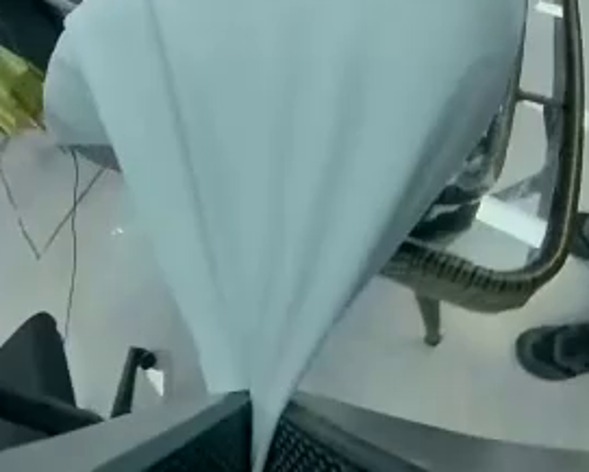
(1) nearer the camera? the point at (33,94) or the point at (122,329)
Solution: The point at (122,329).
(2) I need to know which is nearer the camera, the point at (33,338) or the point at (57,194).
Solution: The point at (33,338).
(3) Depth to the point at (455,336), please. (Unit: inches)
Solution: 30.0 inches.
(4) In three-dimensional space, how far apart are the point at (33,338) and the point at (74,207)? (Unit: inches)
Solution: 45.9 inches.
(5) Estimate depth: the point at (74,207). (Unit: inches)
Solution: 57.3 inches.
